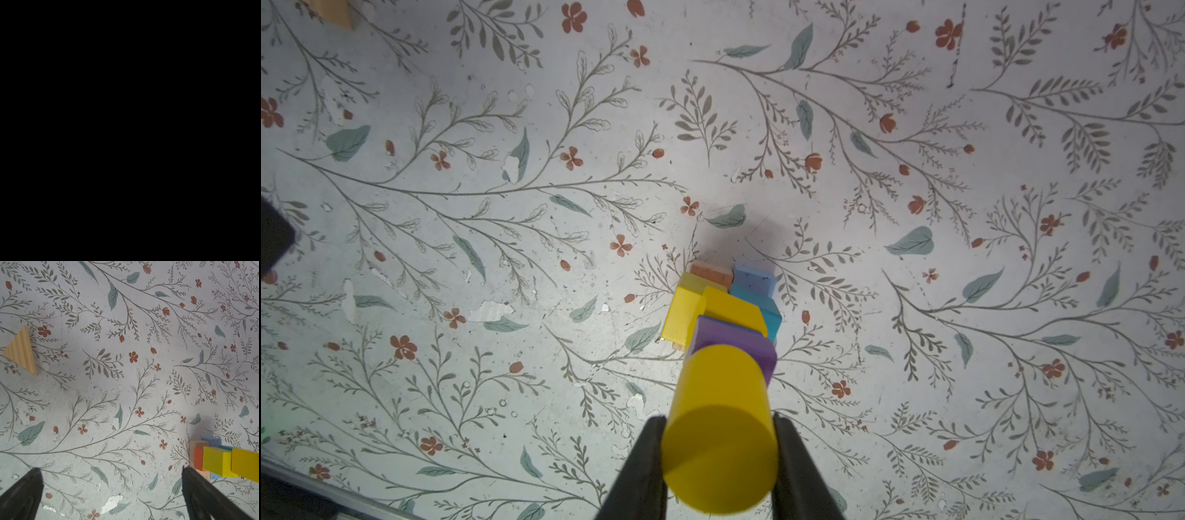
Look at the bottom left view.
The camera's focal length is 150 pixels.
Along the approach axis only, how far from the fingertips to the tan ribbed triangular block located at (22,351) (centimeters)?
Around 10.9 cm.
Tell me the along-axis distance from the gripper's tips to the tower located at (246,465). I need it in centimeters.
Around 5.9 cm.
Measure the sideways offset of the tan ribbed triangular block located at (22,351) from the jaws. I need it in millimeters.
101 mm to the left.
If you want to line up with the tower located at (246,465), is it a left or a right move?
Right.
